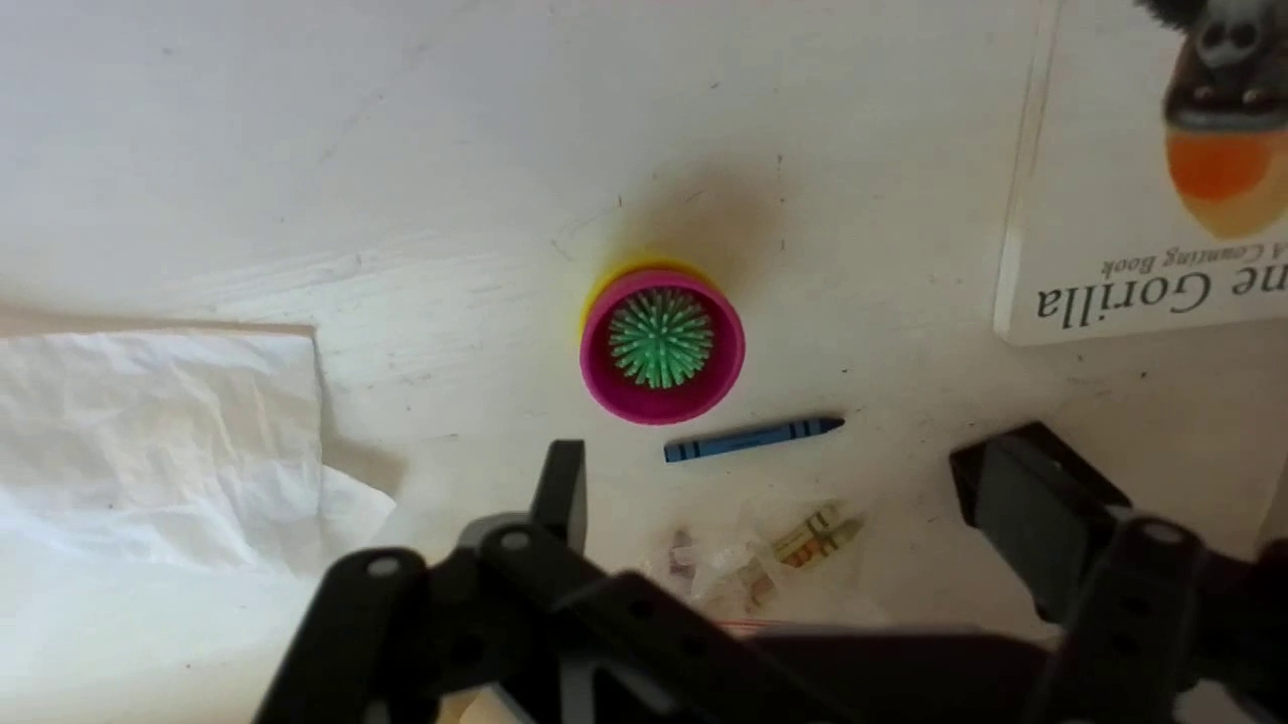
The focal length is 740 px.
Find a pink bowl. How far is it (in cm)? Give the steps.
Position in the image: (654, 405)
Edge pixels: (581, 344), (745, 344)
Apparent span = 745 - 581 = 164 px
True span ≈ 5.8 cm
Depth = focal length * true span / apparent span = 740 * 5.8 / 164 = 26.2 cm
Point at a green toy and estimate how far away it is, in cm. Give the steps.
Position in the image: (662, 339)
Edge pixels: (608, 339), (712, 339)
Apparent span = 712 - 608 = 104 px
True span ≈ 3.8 cm
Depth = focal length * true span / apparent span = 740 * 3.8 / 104 = 27.0 cm
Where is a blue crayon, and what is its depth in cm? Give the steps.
Position in the image: (755, 439)
Edge pixels: (664, 453), (843, 419)
Apparent span = sqrt((843 - 664)^2 + (453 - 419)^2) = 182 px
True span ≈ 8.6 cm
Depth = focal length * true span / apparent span = 740 * 8.6 / 182 = 35.0 cm
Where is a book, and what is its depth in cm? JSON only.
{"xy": [1138, 292], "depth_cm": 31.9}
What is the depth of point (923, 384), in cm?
34.5
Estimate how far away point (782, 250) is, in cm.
30.8
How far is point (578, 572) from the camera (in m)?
0.11
